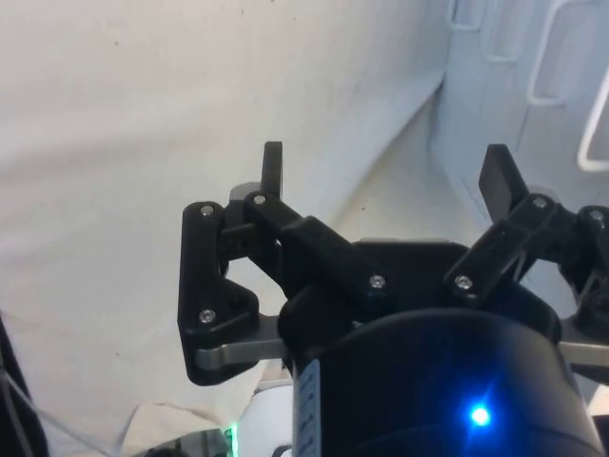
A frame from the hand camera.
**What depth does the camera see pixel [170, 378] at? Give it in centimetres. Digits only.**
77.5

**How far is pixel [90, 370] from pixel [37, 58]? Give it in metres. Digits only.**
0.400

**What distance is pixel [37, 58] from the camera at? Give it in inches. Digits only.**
20.2

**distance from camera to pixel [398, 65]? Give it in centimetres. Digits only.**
55.7

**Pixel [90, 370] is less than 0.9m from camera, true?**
yes

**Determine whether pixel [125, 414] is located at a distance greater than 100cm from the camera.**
no

